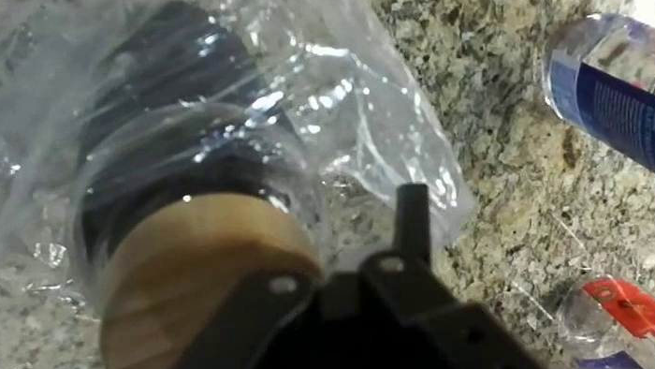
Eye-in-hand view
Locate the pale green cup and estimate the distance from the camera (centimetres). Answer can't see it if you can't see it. can't see it
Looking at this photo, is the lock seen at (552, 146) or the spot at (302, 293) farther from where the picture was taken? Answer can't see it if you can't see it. can't see it
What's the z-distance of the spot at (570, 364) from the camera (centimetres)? The camera is 50.1 centimetres from the spot at (570, 364).
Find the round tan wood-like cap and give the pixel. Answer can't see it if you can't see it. (171, 297)
